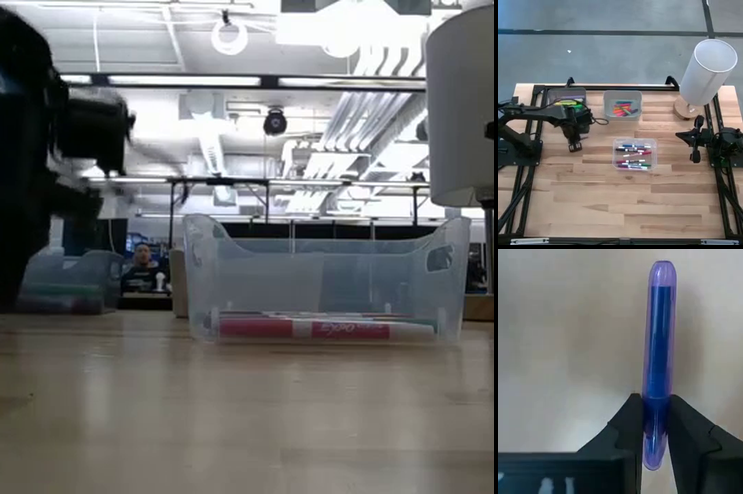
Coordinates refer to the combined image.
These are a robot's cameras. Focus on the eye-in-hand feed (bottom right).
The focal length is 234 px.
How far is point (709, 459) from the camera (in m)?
0.059
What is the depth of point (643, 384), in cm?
9.4
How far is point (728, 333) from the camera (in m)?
0.099
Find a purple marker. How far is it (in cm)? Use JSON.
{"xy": [658, 336], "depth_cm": 8.4}
